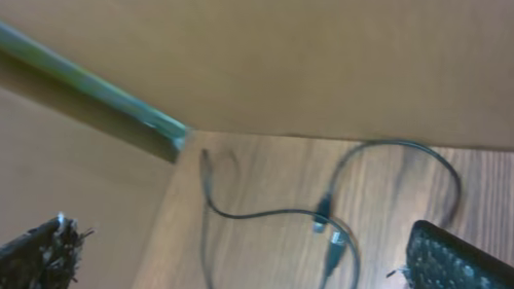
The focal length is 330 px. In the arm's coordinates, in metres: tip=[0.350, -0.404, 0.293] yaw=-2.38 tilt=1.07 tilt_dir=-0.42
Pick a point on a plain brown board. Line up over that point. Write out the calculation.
Plain brown board: pixel (345, 34)
Where the gripper would land: (427, 284)
Offset right in the picture ~ 0.015 m, after correcting for the viewing angle (in raw pixels, the point is left of the landing spot)
Offset up in the picture ~ 0.142 m
Picture right, in the arm's axes = (cos(yaw), sin(yaw)) = (cos(-2.38), sin(-2.38)) = (-0.724, -0.690)
Picture up, in the arm's axes = (-sin(yaw), cos(yaw)) = (0.690, -0.724)
Move = offset right * picture right + offset up * picture up = 0.015 * (-0.724, -0.690) + 0.142 * (0.690, -0.724) = (0.087, -0.113) m
Target = tip + move = (0.350, -0.404) + (0.087, -0.113) = (0.437, -0.517) m
Distance to move = sqrt(0.087**2 + (-0.113)**2) = 0.143 m
Lined up to begin with (within 0.02 m)? 0.143 >= 0.02, so no
